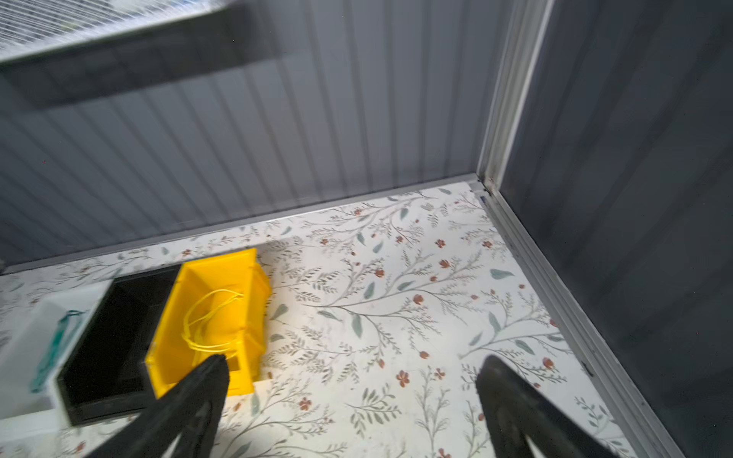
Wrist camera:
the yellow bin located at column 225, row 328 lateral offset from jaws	left 20 centimeters
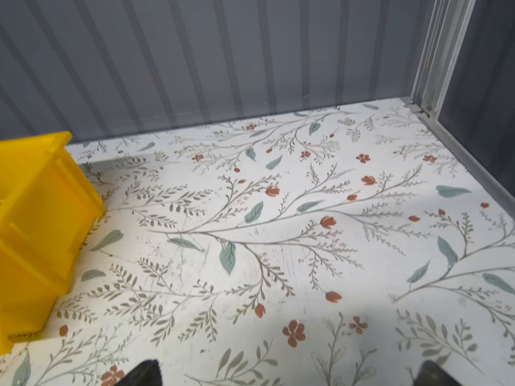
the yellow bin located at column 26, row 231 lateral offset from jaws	left 19 centimeters
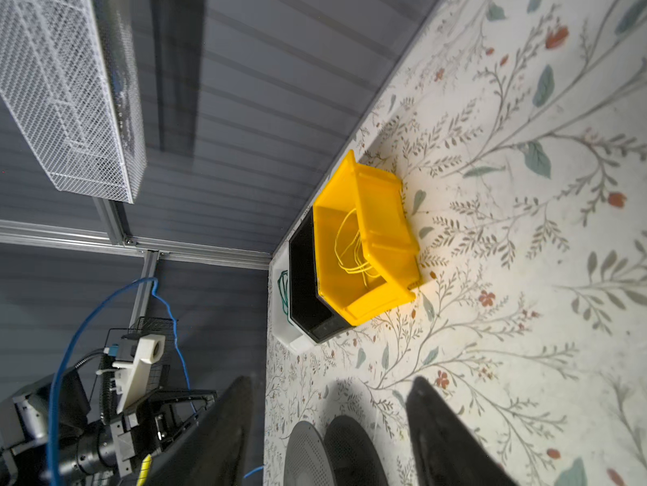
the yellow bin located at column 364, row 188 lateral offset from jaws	right 4 centimeters
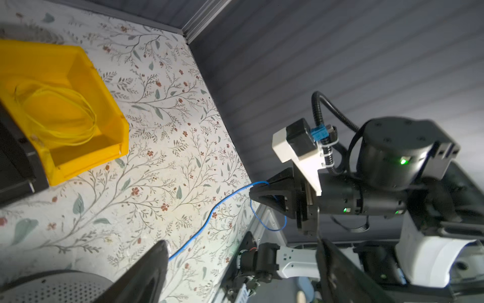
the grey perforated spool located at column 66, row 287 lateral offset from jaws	left 22 centimeters
